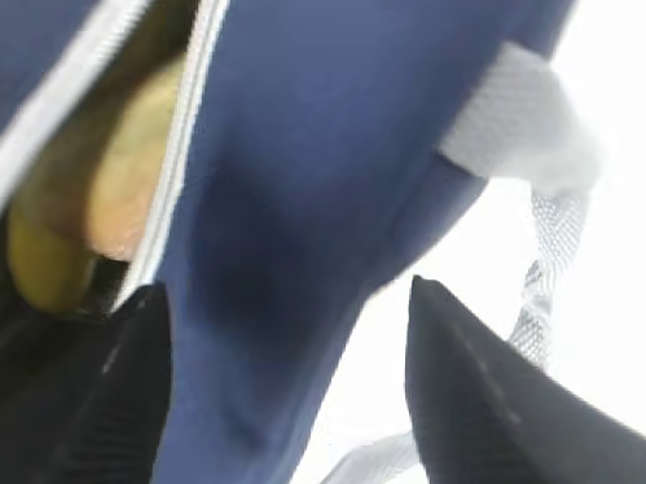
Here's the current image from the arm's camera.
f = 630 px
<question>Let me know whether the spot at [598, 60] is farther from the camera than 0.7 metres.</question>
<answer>no</answer>
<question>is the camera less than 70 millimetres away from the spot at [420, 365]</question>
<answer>no</answer>
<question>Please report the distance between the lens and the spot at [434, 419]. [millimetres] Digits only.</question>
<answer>106</answer>
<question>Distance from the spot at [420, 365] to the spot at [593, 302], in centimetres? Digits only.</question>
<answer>22.6</answer>
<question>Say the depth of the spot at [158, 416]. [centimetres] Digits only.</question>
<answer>11.0</answer>
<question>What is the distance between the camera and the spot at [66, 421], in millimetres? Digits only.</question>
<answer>75</answer>
